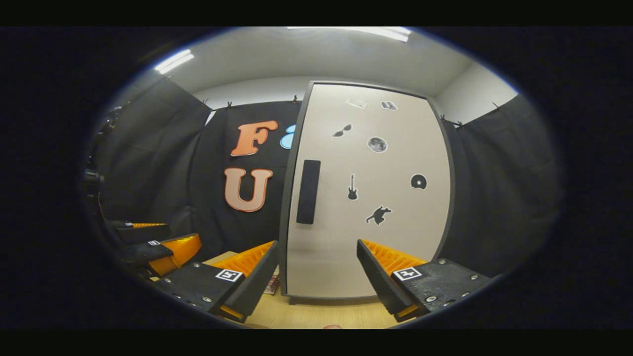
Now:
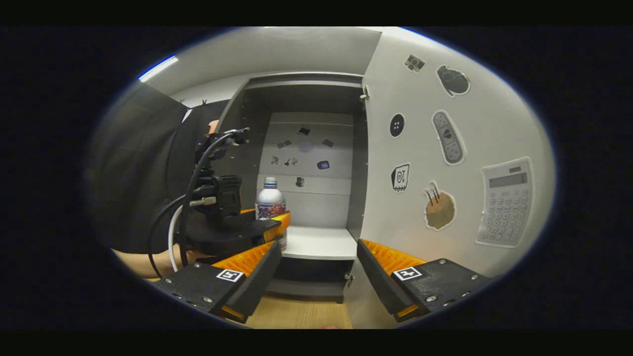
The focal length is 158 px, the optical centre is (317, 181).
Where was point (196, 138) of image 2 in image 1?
[224, 143]
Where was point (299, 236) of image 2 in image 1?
hidden
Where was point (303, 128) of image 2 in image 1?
hidden
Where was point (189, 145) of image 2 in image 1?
[213, 146]
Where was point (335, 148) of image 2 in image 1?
hidden
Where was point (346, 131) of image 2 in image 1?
hidden
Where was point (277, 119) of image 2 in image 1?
hidden
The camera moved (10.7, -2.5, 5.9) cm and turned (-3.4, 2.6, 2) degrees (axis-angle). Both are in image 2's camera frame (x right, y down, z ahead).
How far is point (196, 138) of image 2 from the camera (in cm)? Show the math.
Same point in image 1: (224, 143)
Lens distortion: too large to triangulate
Estimated depth: about 78.0 cm
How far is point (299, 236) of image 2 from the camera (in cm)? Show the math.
Same point in image 1: hidden, so can't triangulate
Estimated depth: about 46.3 cm
